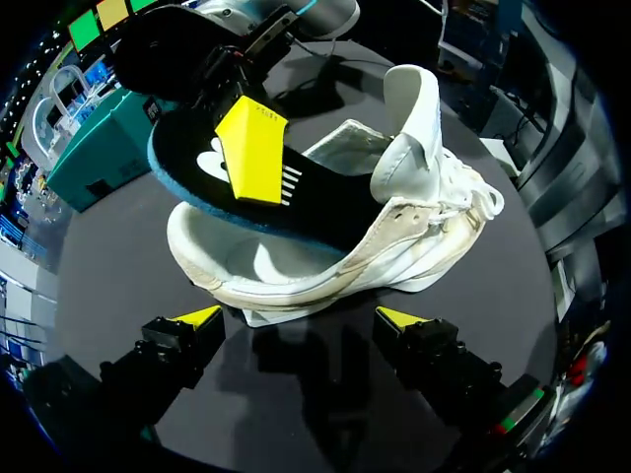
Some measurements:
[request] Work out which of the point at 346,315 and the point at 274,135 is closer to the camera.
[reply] the point at 274,135
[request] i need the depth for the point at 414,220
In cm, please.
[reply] 9.6 cm
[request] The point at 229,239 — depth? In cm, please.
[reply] 10.8 cm
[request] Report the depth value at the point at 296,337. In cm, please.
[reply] 16.7 cm
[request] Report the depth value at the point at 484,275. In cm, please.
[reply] 17.1 cm
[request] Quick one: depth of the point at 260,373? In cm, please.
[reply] 15.3 cm
